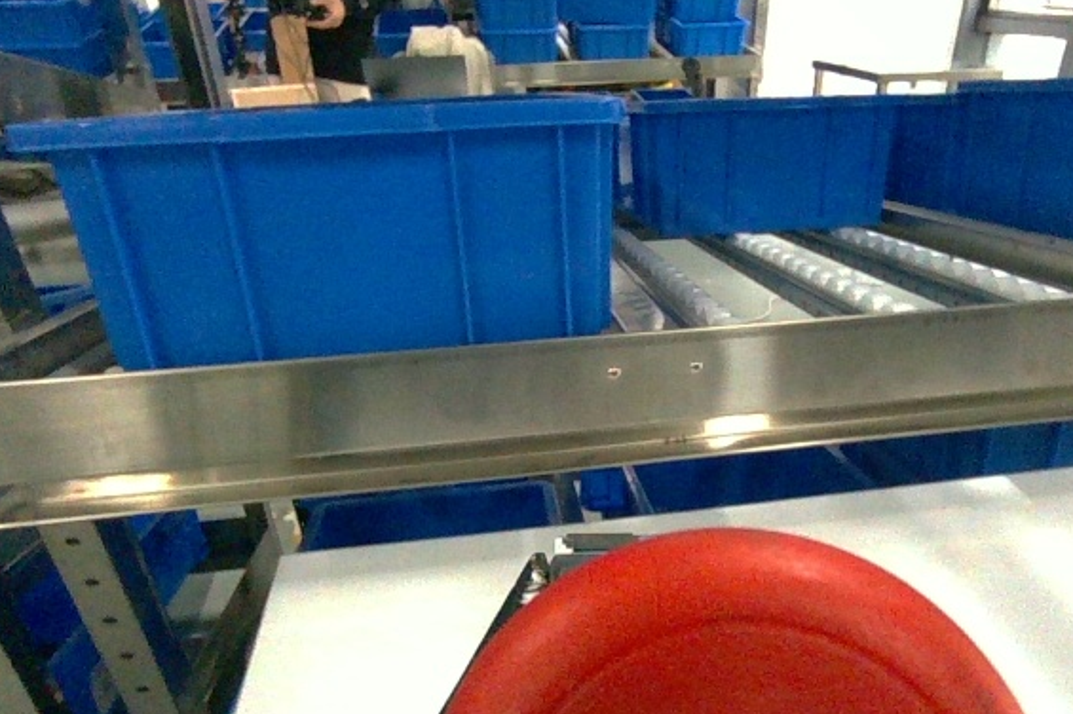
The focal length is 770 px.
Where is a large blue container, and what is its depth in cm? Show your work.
Pixel: (464, 225)
Edge pixels: (82, 246), (610, 209)
Apparent size = √((610 - 82)² + (246 - 209)²) = 529 px
Physical size ≈ 32.1 cm
Depth = focal length · physical size / apparent size = 770 · 32.1 / 529 = 46.7 cm
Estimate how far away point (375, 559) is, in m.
0.592
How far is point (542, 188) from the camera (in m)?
0.471
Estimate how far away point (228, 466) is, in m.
0.495
